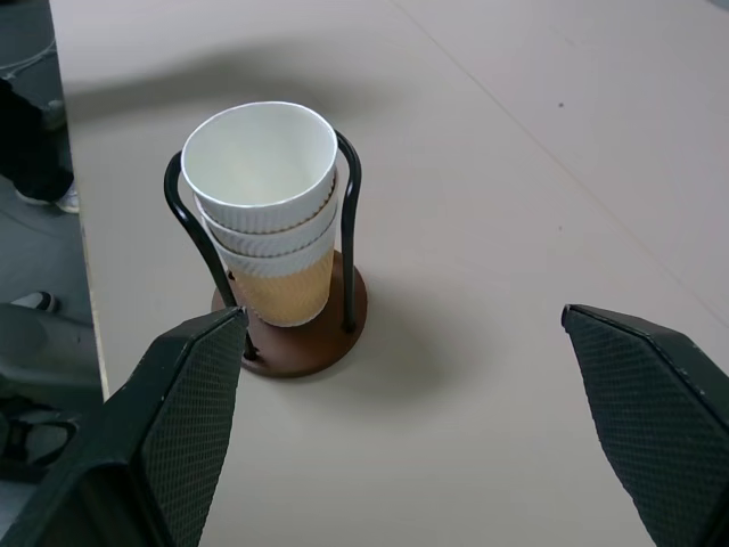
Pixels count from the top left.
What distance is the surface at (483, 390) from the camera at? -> 279 millimetres
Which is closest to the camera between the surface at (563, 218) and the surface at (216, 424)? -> the surface at (216, 424)
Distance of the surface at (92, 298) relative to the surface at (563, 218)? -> 363 millimetres
